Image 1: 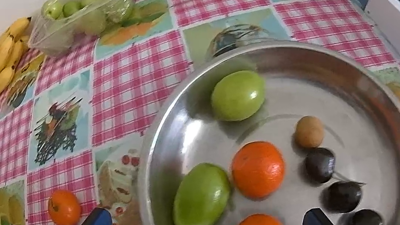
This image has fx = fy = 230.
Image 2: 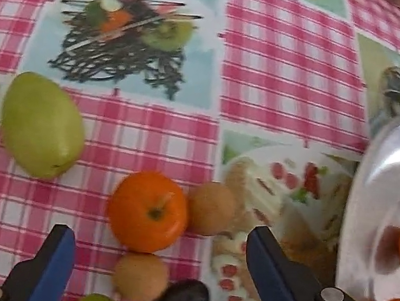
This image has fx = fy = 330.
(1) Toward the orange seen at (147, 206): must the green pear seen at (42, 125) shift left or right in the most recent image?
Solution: right
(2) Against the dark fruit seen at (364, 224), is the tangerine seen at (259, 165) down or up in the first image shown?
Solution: up
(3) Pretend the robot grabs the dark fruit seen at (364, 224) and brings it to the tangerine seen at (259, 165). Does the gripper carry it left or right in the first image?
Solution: left
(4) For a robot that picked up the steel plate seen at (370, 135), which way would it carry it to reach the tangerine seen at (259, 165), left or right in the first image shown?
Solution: left
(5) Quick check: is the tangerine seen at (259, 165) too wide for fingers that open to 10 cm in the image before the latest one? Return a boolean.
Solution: false
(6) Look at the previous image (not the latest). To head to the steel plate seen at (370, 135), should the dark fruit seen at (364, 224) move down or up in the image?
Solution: up
